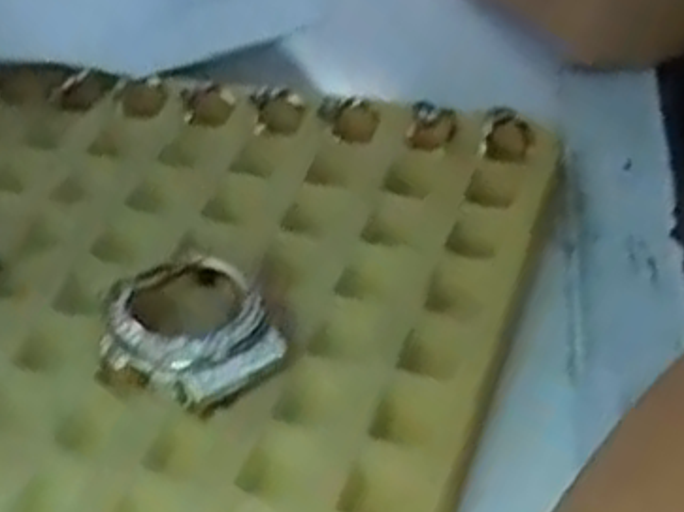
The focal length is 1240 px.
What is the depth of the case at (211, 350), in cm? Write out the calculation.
Edge pixels: (106, 367), (253, 283)
Real span ≈ 4.5 cm
Span in the image = √((253 - 106)² + (367 - 283)²) = 169 px
Distance from the camera = focal length × real span / span in the image = 1240 × 4.5 / 169 = 33.0 cm
